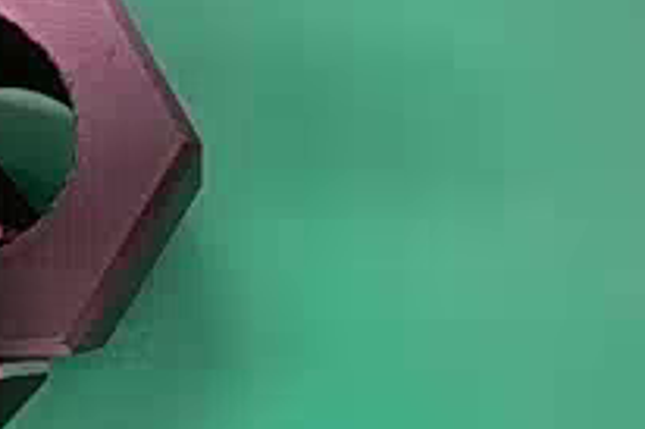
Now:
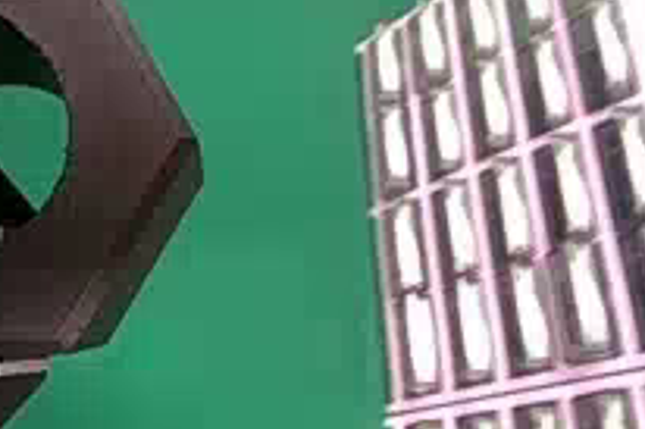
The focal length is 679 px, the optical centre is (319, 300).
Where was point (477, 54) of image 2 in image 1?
out of view
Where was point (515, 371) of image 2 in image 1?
out of view
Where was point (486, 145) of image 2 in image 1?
out of view
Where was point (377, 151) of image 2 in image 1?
out of view
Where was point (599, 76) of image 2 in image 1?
out of view
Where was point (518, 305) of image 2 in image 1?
out of view
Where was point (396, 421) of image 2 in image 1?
out of view
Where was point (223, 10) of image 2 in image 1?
out of view
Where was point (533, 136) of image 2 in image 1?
out of view
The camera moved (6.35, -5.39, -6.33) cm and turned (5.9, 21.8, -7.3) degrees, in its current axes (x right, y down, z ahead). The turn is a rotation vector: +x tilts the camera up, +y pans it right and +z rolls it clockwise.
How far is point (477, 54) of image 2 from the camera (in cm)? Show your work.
In image 1: out of view, so can't triangulate
Depth ≈ 50.4 cm
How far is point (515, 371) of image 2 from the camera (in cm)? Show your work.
In image 1: out of view, so can't triangulate
Depth ≈ 44.0 cm
